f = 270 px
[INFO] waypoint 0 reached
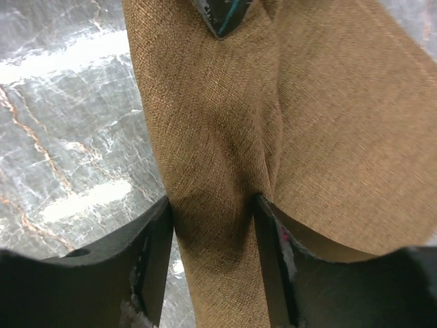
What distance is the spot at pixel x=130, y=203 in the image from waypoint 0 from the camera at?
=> 15.1 cm
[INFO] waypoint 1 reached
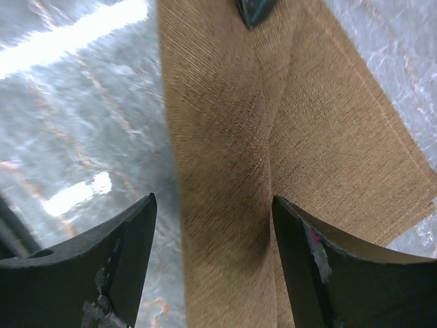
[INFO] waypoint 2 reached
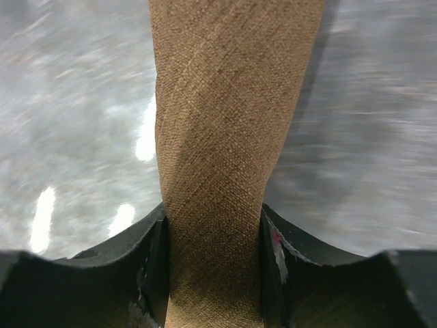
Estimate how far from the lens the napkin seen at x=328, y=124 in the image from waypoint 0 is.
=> 15.8 cm
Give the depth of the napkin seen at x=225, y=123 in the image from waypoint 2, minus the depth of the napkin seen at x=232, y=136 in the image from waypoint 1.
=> -3.4 cm
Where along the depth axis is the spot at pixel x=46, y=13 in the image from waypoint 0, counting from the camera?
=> 12.2 cm
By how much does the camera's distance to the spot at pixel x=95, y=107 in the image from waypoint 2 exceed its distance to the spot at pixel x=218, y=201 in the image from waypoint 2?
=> 4.7 cm
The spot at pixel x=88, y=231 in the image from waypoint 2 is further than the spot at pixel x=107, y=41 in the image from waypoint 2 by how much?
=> 5.1 cm
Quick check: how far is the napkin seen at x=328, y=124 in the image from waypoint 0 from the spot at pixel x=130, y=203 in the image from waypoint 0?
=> 12.4 cm
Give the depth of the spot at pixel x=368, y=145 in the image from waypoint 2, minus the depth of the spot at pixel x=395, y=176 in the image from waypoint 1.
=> -6.0 cm
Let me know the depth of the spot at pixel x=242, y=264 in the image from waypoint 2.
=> 10.4 cm
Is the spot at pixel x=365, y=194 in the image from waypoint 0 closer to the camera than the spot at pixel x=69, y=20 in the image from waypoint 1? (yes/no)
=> no
